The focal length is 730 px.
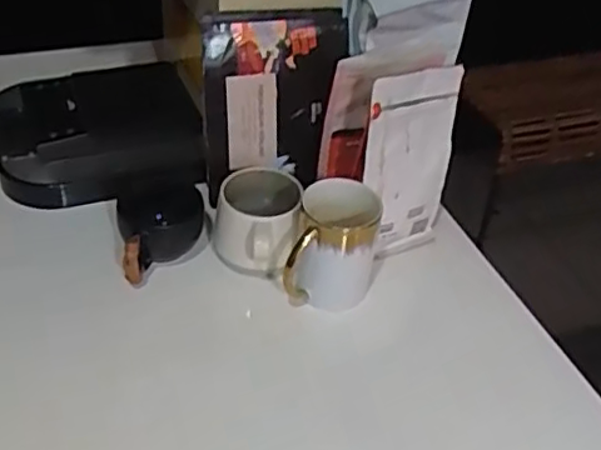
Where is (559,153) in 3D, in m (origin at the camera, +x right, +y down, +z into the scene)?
(0.618, -0.172, 1.764)

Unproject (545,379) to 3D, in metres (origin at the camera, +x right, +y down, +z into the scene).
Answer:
(0.213, 0.134, 0.640)

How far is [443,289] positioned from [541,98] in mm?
1275

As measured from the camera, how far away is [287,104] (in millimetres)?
706

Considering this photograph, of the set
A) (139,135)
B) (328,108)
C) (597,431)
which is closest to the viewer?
(597,431)

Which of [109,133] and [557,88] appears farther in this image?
[557,88]

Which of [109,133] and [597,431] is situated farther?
[109,133]

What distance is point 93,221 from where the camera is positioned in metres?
0.718

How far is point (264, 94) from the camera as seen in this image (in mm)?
695

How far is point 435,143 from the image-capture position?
66.5cm

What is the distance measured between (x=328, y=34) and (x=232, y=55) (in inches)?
3.70

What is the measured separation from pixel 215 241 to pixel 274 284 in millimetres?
69

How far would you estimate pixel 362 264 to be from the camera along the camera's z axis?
2.073ft

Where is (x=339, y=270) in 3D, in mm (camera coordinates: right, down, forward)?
(34, 39, 633)

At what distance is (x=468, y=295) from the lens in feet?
2.248

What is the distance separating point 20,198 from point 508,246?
4.555ft

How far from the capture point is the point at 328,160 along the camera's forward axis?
0.719m

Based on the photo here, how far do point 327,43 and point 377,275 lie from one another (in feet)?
0.738

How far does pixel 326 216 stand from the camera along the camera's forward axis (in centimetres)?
65.6

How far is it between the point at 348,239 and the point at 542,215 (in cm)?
148.0

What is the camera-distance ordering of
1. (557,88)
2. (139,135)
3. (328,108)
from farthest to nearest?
(557,88) → (139,135) → (328,108)

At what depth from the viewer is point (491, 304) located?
679mm

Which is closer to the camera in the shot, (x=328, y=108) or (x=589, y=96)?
(x=328, y=108)
